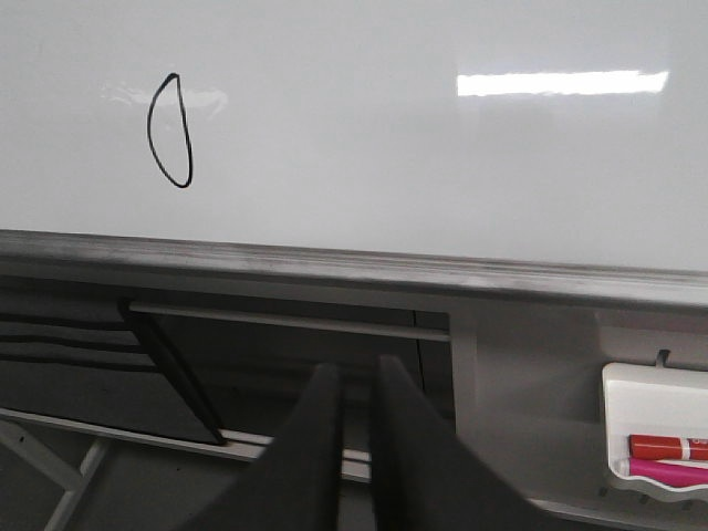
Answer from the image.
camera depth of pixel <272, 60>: 31.7 cm
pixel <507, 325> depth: 39.2 cm
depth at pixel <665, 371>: 39.8 cm
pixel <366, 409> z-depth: 9.4 cm
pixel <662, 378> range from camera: 39.5 cm
